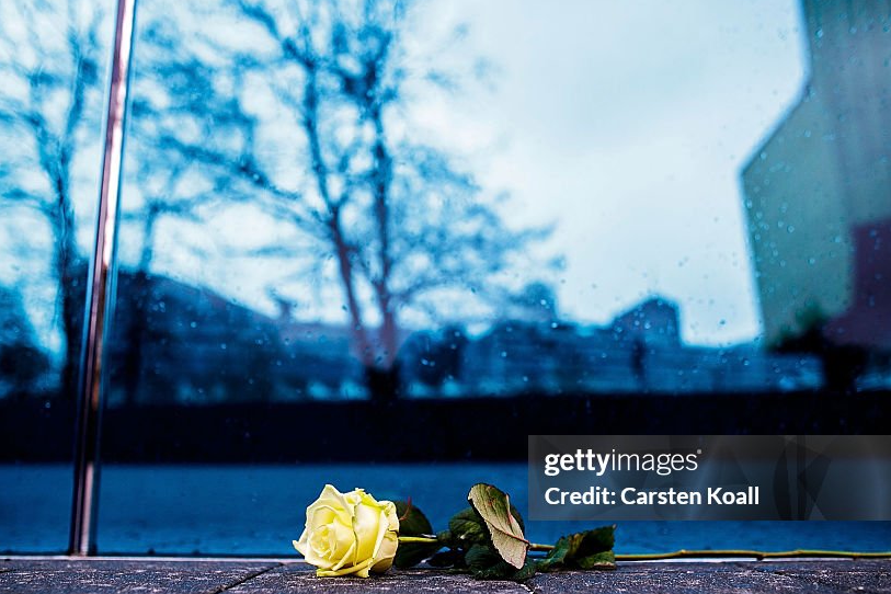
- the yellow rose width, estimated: 58 millimetres.
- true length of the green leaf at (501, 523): 52 millimetres.
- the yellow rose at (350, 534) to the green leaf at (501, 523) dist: 84 millimetres.
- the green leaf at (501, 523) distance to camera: 439 millimetres.
